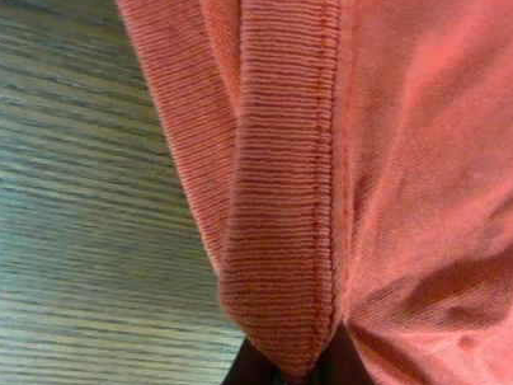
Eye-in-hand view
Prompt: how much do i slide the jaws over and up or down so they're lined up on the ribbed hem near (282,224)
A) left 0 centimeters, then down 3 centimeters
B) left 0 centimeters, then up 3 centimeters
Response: B) left 0 centimeters, then up 3 centimeters

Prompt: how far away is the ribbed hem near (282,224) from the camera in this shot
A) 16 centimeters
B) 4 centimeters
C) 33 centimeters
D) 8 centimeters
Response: D) 8 centimeters

